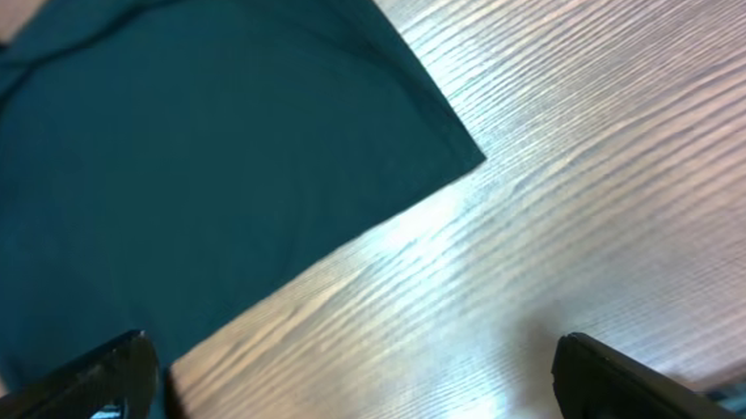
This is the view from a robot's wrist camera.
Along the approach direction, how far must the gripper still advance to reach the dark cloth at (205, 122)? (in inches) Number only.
14
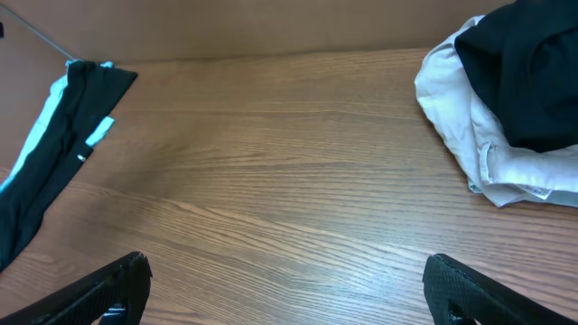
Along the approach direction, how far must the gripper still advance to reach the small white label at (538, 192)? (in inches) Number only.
9
